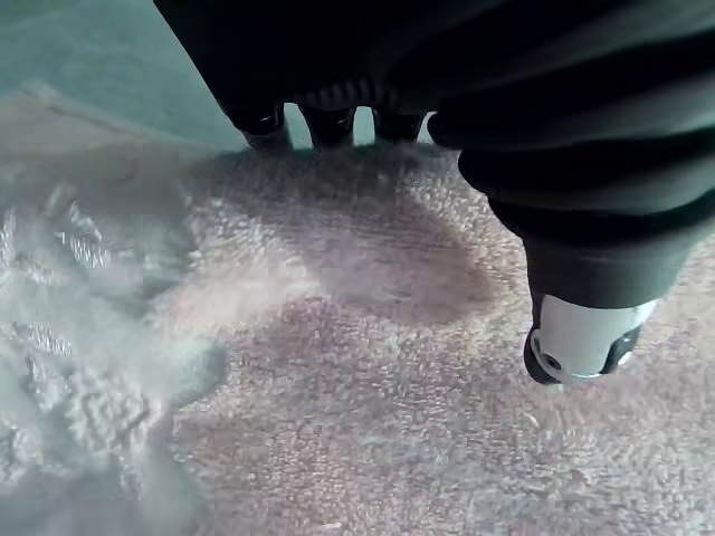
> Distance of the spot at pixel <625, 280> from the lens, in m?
About 0.063 meters.
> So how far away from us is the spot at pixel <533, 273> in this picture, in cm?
About 7.8 centimeters.
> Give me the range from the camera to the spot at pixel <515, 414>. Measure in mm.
About 124 millimeters.
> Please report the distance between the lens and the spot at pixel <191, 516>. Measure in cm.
About 12.3 centimeters.
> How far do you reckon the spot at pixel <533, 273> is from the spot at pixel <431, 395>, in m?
About 0.068 meters.
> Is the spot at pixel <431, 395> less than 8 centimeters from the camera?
No.
